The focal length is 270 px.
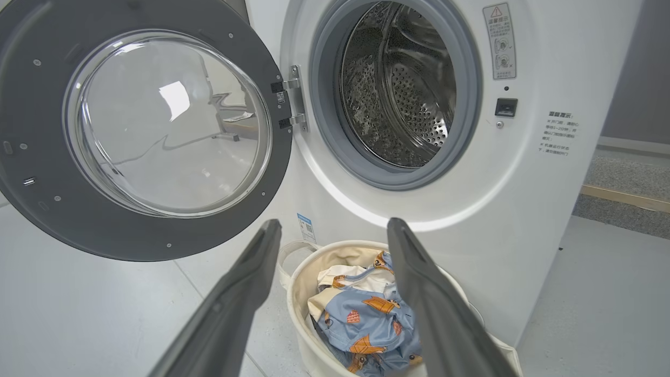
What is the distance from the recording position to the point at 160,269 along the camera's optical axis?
0.875 metres

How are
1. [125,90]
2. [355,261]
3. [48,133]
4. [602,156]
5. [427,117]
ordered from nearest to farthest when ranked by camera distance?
[48,133]
[125,90]
[355,261]
[427,117]
[602,156]

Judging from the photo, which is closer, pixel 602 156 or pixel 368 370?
pixel 368 370

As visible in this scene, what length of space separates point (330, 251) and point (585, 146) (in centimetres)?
43.5

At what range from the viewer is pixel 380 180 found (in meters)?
0.539

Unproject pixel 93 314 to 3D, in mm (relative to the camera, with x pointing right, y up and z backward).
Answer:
(-686, -358, -722)

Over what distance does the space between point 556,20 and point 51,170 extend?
0.613m

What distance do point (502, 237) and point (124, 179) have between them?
1.892ft

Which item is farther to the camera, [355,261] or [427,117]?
[427,117]

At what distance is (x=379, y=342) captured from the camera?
0.348 metres

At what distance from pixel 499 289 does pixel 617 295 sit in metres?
0.455

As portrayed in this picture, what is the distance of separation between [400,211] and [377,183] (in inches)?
2.87

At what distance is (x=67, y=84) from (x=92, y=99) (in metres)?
0.032

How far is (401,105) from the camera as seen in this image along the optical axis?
766 millimetres

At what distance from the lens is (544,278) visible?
364 mm

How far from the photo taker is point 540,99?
11.32 inches

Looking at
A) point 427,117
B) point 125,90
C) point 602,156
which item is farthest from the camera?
point 602,156

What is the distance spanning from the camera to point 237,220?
559 millimetres

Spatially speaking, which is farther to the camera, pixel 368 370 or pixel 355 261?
pixel 355 261

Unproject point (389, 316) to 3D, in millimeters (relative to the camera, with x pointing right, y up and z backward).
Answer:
(74, -177, -367)

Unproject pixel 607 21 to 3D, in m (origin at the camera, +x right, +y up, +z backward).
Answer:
(0.246, 0.151, -0.226)

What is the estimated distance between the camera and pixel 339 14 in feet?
1.430

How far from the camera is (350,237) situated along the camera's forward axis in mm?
660
